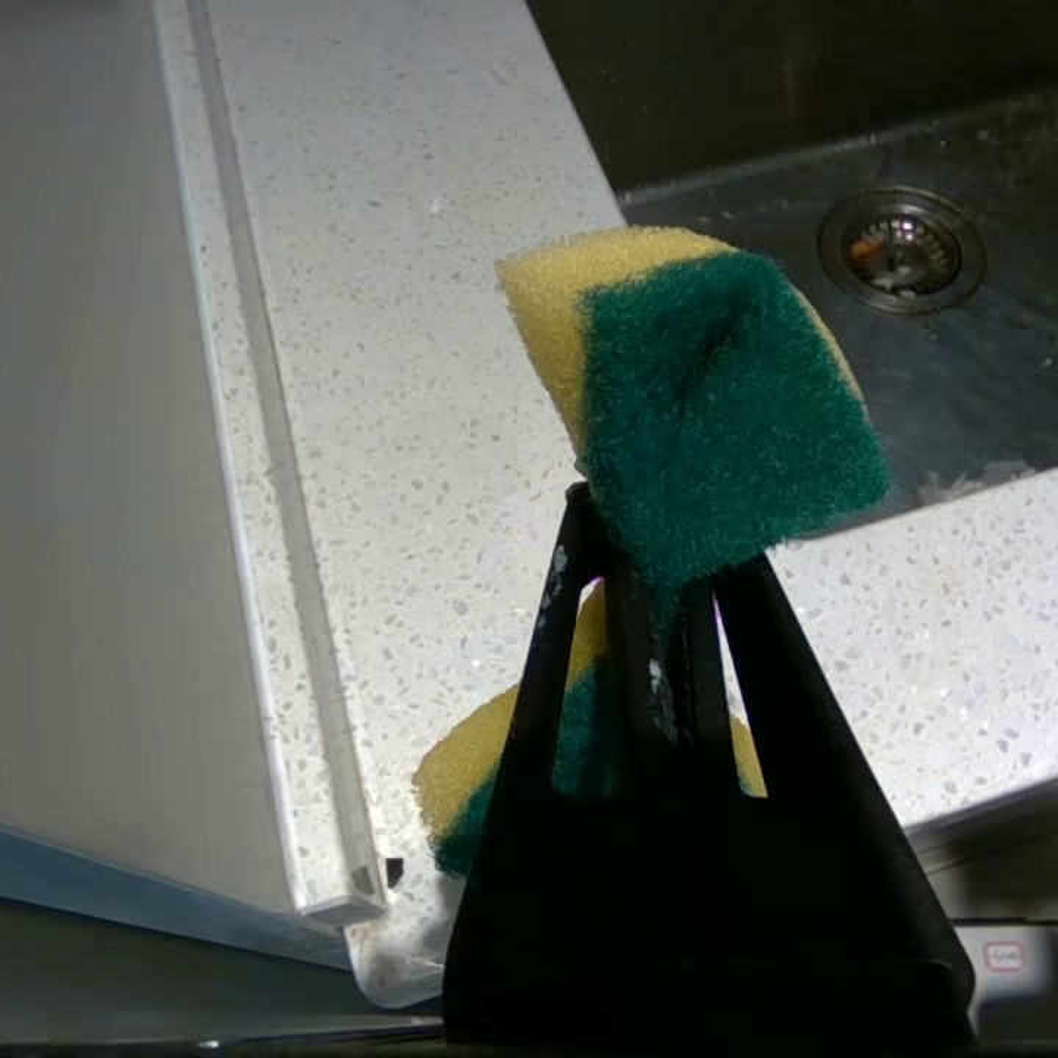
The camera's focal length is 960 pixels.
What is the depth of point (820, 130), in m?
0.712
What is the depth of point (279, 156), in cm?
44.1
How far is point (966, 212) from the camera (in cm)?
70.9
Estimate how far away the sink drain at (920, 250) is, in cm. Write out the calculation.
Actual size ≈ 11.9 cm
Edge pixels: (820, 250), (982, 250)
Size in pixels = 982 - 820 = 162 px
Distance = focal length * actual size / size in pixels = 960 * 11.9 / 162 = 70.5 cm
